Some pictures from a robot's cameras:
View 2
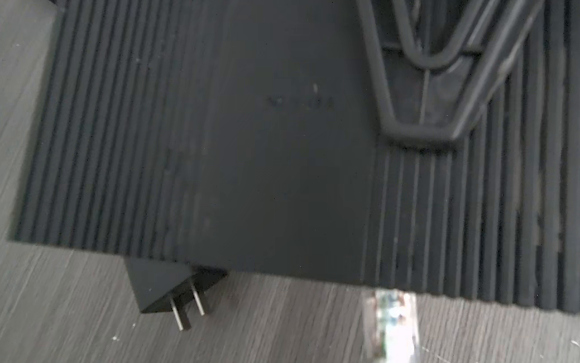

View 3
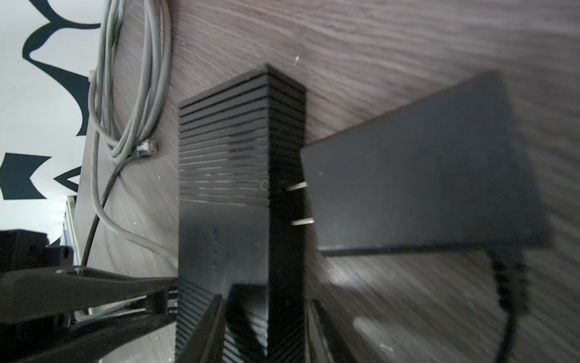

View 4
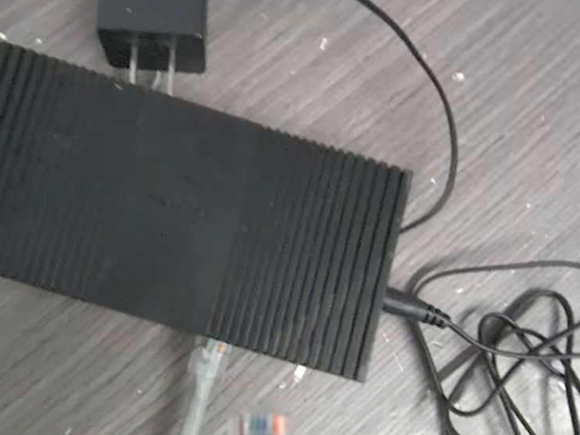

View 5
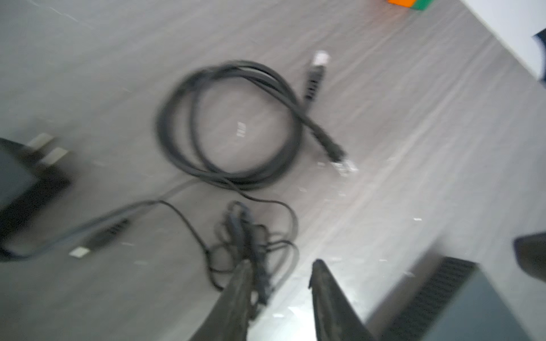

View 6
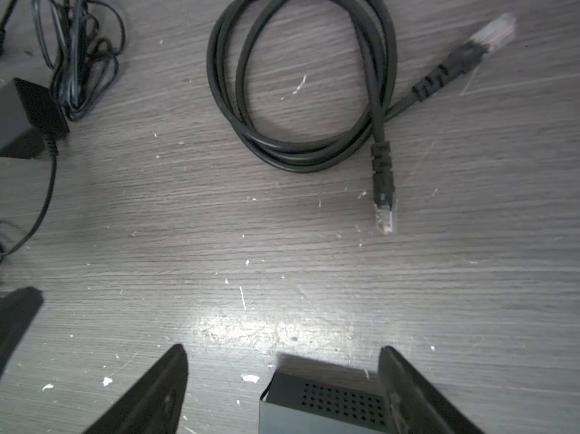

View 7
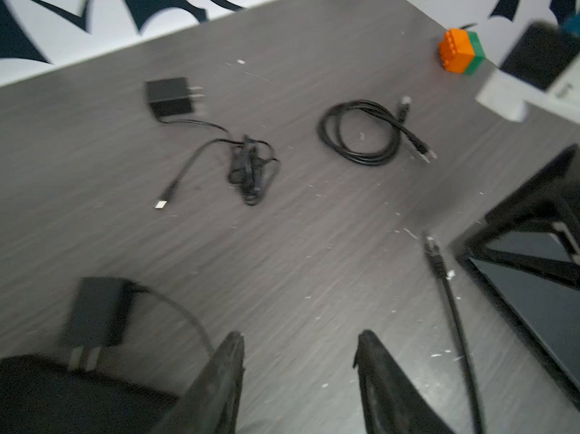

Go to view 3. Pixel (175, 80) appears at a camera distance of 18 centimetres.
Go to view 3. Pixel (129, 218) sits 23 centimetres from the camera.
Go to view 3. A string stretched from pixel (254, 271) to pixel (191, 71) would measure 15 centimetres.
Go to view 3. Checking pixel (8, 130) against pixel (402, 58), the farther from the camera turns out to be pixel (8, 130).
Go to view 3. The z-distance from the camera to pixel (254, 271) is 8 centimetres.
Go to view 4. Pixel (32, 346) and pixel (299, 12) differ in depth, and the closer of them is pixel (32, 346).
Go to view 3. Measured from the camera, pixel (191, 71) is 16 centimetres away.
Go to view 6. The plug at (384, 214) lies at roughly 13 centimetres from the camera.
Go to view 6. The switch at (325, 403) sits 15 centimetres from the camera.
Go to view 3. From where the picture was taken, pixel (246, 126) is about 9 centimetres away.
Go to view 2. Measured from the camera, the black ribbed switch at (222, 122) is 10 centimetres away.
